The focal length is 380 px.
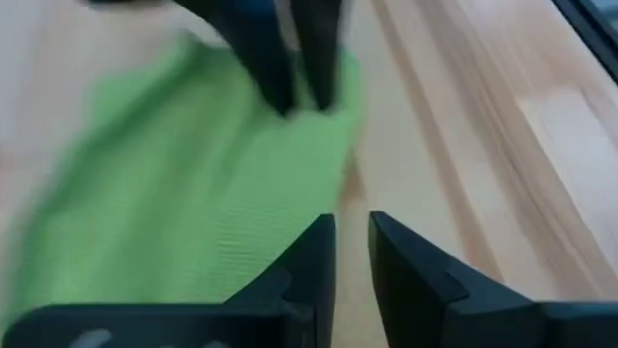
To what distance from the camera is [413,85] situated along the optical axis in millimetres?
203

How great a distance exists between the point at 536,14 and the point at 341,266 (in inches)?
7.64

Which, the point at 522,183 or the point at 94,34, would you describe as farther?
the point at 94,34

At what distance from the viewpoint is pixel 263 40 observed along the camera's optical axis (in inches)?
4.85

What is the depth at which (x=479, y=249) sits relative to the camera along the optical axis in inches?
6.25

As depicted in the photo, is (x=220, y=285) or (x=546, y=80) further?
(x=546, y=80)

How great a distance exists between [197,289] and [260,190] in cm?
5.1

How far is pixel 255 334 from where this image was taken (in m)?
0.04

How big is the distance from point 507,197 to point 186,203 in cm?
14.9

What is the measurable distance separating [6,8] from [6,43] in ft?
0.12

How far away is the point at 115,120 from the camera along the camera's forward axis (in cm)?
20.4

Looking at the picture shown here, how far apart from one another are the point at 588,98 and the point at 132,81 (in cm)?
24.9

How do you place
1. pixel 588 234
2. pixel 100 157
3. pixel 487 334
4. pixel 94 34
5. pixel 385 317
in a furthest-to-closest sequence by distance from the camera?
pixel 94 34, pixel 100 157, pixel 588 234, pixel 385 317, pixel 487 334

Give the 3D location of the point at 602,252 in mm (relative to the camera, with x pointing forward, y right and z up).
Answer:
(154, 122, -33)

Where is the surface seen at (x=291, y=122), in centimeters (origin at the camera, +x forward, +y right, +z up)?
(19.4, -0.9, 2.7)

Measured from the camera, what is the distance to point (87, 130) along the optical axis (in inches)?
8.01

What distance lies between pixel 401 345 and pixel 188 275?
11.3 centimetres

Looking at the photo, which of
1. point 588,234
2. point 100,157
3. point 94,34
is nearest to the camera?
point 588,234

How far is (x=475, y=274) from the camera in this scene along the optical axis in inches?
2.65

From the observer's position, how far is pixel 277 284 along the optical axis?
0.07 m

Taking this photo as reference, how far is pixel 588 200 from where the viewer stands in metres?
0.17

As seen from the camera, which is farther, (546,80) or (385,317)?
(546,80)

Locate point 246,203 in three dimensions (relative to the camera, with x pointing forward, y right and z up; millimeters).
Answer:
(178, -29, -14)
